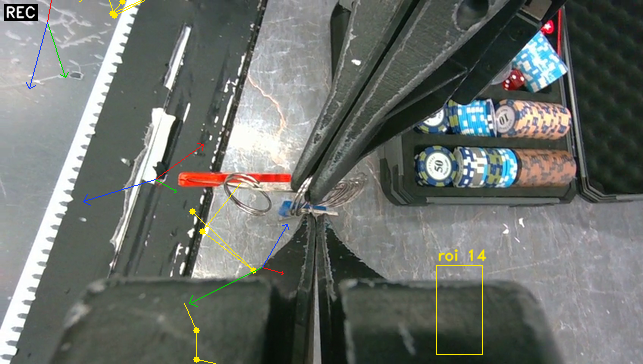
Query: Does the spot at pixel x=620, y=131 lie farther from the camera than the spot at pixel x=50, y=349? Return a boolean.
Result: True
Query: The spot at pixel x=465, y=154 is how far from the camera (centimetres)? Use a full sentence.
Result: The photo places the spot at pixel x=465, y=154 at a depth of 31 cm.
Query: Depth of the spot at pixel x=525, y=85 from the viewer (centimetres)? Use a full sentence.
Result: The photo places the spot at pixel x=525, y=85 at a depth of 35 cm.
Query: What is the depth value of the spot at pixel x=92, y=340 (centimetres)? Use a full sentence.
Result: The camera depth at the spot at pixel x=92, y=340 is 3 cm.
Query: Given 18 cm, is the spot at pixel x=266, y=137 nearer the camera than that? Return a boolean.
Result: False
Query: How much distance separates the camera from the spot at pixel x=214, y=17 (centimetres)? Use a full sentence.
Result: The depth of the spot at pixel x=214, y=17 is 35 cm.
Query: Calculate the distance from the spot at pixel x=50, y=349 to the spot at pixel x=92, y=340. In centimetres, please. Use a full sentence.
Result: From the spot at pixel x=50, y=349 to the spot at pixel x=92, y=340 it is 34 cm.
